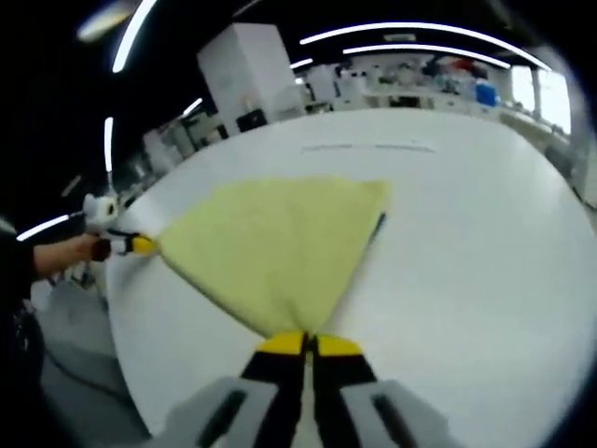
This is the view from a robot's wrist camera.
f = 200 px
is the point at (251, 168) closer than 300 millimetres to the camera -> no
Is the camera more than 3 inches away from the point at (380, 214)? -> yes
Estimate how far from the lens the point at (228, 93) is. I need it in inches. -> approximately 88.1 inches
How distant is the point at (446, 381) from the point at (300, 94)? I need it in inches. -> approximately 112.6 inches
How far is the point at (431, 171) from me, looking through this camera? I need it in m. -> approximately 0.240 metres
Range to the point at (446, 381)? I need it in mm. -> approximately 75 millimetres
